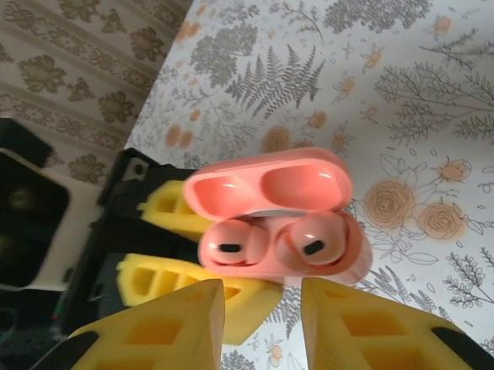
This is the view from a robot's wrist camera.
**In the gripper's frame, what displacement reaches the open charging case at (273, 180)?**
Right 0.004 m, then up 0.023 m, then forward 0.025 m

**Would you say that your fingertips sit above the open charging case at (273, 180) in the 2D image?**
No

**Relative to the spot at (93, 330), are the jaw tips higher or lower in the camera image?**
Higher

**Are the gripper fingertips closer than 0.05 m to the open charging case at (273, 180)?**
Yes

